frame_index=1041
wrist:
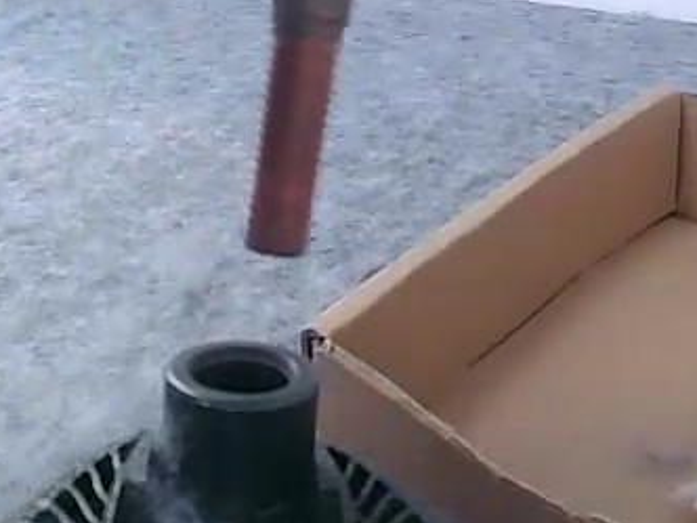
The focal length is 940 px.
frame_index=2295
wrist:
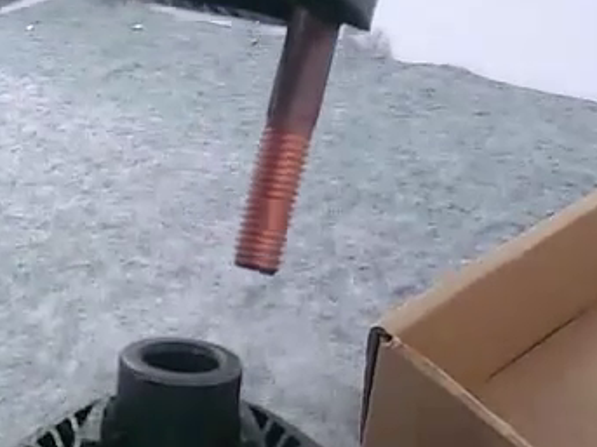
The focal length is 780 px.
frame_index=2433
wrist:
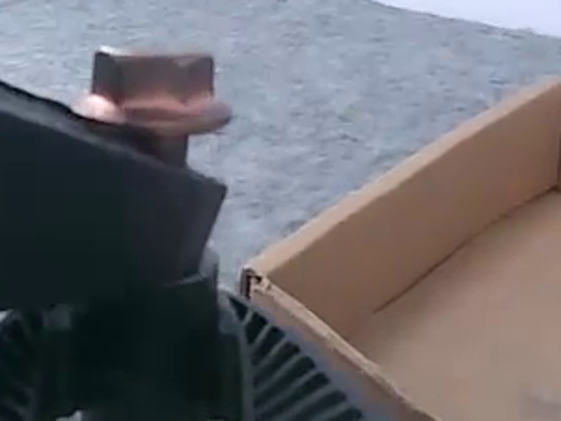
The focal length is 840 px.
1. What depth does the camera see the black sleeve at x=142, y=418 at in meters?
Approximately 0.116 m
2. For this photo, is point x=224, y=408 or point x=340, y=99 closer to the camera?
Point x=224, y=408
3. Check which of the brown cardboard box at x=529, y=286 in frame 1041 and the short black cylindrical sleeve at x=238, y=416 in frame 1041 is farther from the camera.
The brown cardboard box
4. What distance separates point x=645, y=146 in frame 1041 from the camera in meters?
Approximately 0.256 m
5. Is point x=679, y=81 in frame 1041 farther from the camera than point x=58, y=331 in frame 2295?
Yes
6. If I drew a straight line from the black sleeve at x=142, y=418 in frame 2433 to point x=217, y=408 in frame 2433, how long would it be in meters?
Approximately 0.011 m
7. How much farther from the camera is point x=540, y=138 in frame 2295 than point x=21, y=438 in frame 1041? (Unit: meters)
0.157 m
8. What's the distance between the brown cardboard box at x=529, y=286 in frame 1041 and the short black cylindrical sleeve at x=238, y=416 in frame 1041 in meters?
Approximately 0.143 m
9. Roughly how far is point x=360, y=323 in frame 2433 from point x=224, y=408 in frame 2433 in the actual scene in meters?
Approximately 0.121 m
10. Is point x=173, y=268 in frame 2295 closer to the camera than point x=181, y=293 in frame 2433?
No
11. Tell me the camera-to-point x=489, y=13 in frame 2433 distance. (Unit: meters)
Approximately 0.434 m
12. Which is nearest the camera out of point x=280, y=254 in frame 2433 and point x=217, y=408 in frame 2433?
Point x=217, y=408 in frame 2433
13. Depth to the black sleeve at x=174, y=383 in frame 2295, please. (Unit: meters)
Approximately 0.106 m
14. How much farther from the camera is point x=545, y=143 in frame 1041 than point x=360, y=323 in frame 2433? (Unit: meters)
0.090 m
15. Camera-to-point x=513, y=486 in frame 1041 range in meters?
Approximately 0.154 m
